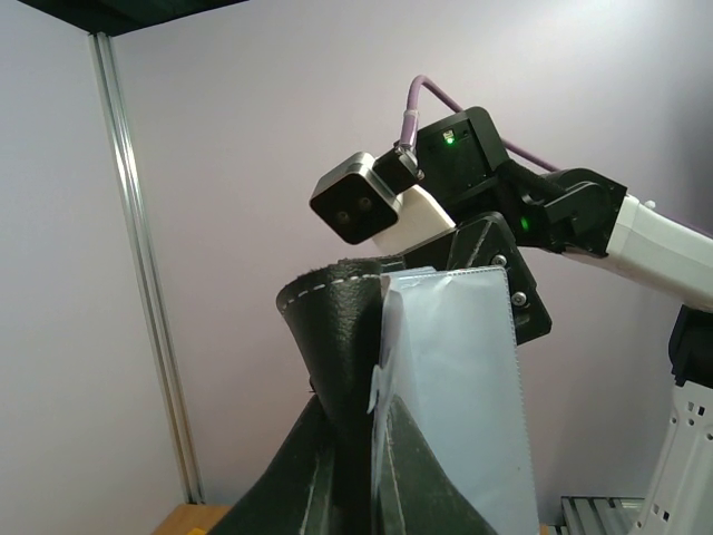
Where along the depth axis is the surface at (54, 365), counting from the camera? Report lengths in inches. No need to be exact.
About 26 in from the camera.

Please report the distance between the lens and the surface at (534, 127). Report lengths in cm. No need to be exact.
Depth: 67 cm.

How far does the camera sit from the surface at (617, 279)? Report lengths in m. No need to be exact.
I'd say 0.67 m.

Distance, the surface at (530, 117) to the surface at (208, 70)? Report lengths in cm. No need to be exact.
About 56 cm, straight-line.

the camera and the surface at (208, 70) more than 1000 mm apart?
No.

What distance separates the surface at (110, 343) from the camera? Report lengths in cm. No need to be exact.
Close to 77 cm.

